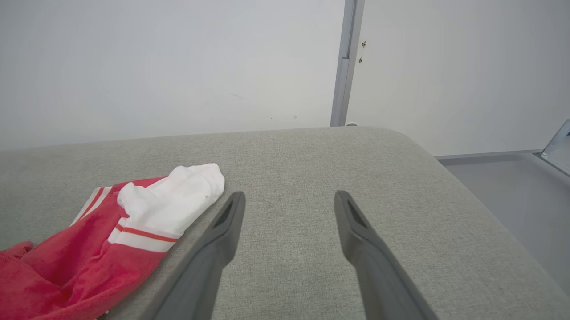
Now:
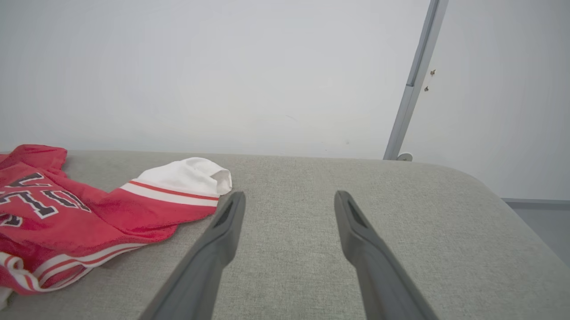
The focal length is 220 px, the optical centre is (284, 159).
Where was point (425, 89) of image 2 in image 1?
[360, 60]
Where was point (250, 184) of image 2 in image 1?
[196, 156]
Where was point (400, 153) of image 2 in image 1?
[346, 123]
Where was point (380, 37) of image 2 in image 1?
[310, 12]
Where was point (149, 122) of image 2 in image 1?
[92, 113]
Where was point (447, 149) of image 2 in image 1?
[386, 114]
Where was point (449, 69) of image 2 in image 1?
[377, 39]
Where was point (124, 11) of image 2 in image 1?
[50, 0]
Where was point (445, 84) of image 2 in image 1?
[376, 54]
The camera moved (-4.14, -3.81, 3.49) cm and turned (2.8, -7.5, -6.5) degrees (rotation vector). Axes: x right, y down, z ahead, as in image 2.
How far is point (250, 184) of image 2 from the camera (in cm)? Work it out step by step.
In image 1: (196, 156)
Lens distortion: small
Without the rotation = (196, 156) rotated by (-2.8, 7.5, 6.5) degrees = (228, 159)
Parallax in y = 159 - 184 = -25 px
Pixels from centre = 159 - 159 = 0 px
Depth = (focal length * move down - pixels from centre * move ahead) / parallax = (220 * (-3.81) - 0 * 3.49) / (-25) = (-838.2 - 0) / (-25) = -838.2 / (-25) = 33.5 cm
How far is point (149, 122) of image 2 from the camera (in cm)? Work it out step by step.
In image 1: (92, 113)
Lens distortion: too large to triangulate
Estimated depth: about 53.2 cm
